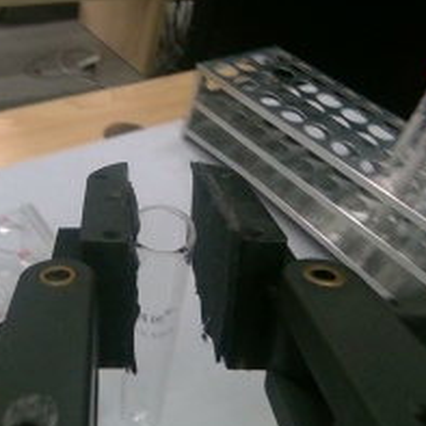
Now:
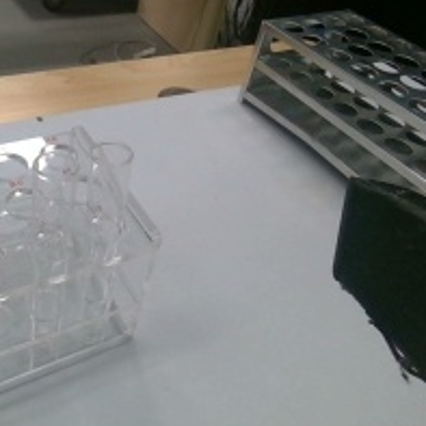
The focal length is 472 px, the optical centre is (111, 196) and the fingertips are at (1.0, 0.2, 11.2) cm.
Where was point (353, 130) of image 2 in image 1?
[284, 169]
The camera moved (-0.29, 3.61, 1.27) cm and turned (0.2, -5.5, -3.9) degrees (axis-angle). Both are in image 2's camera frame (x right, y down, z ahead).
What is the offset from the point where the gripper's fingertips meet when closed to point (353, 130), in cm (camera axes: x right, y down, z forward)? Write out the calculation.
Match in image 1: (284, 169)
Lens distortion: small
Corrected for the turn = (284, 169) rotated by (-0.2, 5.5, 3.9) degrees = (339, 183)
Parallax in y = 183 - 130 = 53 px
Pixels from centre = 183 - 196 = -13 px
Depth = (focal length * move down - pixels from centre * move ahead) / parallax = (472 * 3.61 - (-13) * 1.27) / 53 = (1703.92 - (-16.51)) / 53 = 1720.43 / 53 = 32.5 cm
Right of the camera = (x - centre x) * depth / focal length = (353 - 111) * 32.5 / 472 = 16.7 cm
Down from the camera = (y - centre y) * depth / focal length = (130 - 196) * 32.5 / 472 = -4.5 cm
Offset = (right, down, depth) - fingertips = (16.7, -4.5, 32.5) - (1.0, 0.2, 11.2) = (15.7, -4.7, 21.3) cm
Between the fingers? no
